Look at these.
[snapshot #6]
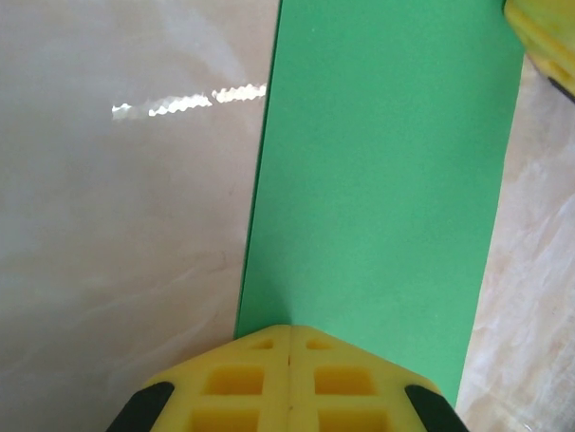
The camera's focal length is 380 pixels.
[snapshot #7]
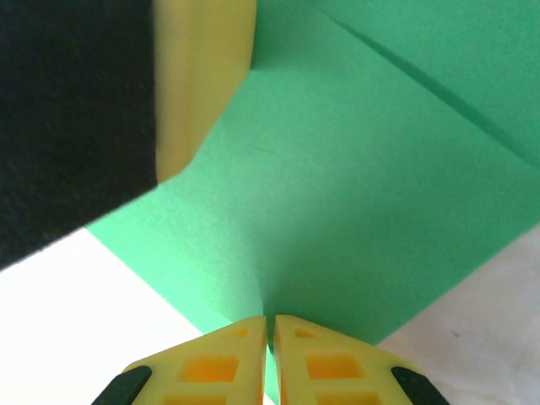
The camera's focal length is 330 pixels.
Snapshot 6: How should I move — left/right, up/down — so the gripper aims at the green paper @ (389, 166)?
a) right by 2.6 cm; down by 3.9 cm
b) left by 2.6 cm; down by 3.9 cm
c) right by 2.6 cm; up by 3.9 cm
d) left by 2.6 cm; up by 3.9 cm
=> c)
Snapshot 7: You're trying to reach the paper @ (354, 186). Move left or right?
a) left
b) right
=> b)
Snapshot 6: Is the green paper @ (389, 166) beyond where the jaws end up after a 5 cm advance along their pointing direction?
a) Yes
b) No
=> b)
